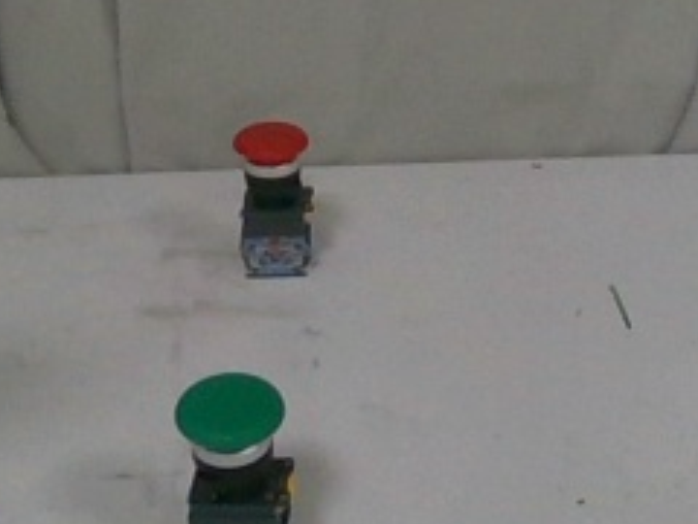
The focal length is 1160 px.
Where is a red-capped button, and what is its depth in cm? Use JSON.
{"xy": [263, 144], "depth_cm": 57.9}
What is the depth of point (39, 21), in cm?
63.8
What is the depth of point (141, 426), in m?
0.51
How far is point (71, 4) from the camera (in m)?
0.63
